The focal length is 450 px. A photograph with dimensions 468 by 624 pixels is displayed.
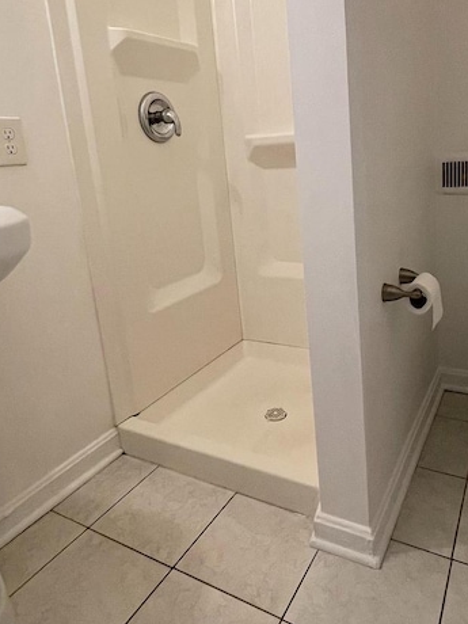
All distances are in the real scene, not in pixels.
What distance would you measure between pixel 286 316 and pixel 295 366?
0.22 meters

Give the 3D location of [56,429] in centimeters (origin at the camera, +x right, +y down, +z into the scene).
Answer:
(-50, 32, 142)

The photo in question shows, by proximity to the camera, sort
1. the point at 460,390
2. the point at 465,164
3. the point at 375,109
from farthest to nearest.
the point at 460,390 > the point at 465,164 > the point at 375,109

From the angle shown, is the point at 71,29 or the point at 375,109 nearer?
the point at 375,109

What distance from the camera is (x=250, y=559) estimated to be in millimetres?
1152

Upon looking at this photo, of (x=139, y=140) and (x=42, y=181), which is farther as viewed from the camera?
(x=139, y=140)

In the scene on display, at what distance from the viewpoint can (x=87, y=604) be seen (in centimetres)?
113

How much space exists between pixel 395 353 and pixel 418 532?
0.43 m

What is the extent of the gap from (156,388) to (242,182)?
2.94 feet

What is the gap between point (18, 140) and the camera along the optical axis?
3.87 feet

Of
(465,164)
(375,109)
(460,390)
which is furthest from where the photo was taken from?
(460,390)

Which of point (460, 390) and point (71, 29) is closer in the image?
point (71, 29)

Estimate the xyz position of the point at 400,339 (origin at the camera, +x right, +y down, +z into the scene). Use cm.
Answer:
(46, 6, 119)

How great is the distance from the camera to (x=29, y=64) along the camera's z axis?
117 cm

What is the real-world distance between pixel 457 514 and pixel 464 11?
147cm

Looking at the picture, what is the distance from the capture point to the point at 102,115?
1.33 metres

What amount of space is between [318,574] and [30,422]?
2.77 feet

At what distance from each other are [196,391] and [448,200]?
1.16 m

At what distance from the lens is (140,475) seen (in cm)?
150

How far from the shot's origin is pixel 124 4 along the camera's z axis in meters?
1.36

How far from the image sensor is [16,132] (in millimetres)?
1172

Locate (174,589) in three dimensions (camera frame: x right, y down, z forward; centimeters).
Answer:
(-12, 60, 112)

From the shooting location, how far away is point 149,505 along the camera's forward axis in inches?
54.0
